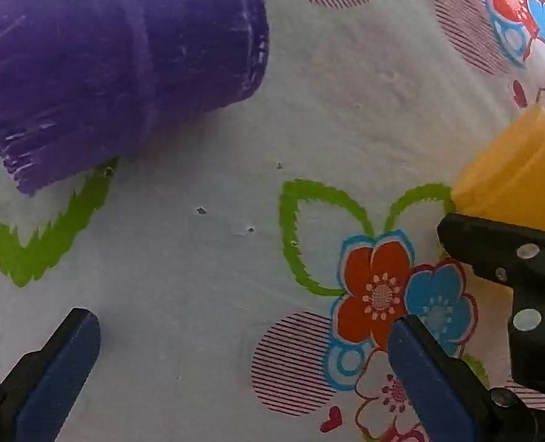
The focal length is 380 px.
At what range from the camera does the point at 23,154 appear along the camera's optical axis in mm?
65

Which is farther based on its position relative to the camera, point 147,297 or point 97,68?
point 147,297

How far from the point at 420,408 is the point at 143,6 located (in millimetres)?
120

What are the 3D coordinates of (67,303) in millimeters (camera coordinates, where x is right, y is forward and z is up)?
(-67, 111, -28)

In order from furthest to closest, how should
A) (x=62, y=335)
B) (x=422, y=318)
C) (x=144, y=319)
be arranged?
(x=422, y=318)
(x=144, y=319)
(x=62, y=335)

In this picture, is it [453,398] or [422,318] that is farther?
[422,318]

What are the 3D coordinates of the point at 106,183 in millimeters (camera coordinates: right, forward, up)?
(-55, 118, 12)

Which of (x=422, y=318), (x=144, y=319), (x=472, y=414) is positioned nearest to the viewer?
(x=472, y=414)

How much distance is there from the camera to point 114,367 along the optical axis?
11.2 cm

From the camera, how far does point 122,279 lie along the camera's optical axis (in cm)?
11.6

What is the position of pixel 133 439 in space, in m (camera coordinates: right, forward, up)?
(-0.046, 0.110, -0.077)

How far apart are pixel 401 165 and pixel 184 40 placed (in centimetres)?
9.8

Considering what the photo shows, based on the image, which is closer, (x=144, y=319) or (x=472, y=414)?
(x=472, y=414)

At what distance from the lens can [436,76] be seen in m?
0.153

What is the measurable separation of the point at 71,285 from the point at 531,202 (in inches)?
6.15

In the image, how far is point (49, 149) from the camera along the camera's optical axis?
70mm

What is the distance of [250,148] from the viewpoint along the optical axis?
0.427 feet

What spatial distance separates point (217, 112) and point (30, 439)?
11.5 cm

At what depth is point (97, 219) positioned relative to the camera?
0.382 feet

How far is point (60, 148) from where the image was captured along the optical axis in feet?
0.237

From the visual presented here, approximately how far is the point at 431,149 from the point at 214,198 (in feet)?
0.298

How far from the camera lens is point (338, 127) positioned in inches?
5.45

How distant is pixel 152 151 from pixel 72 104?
0.180 feet
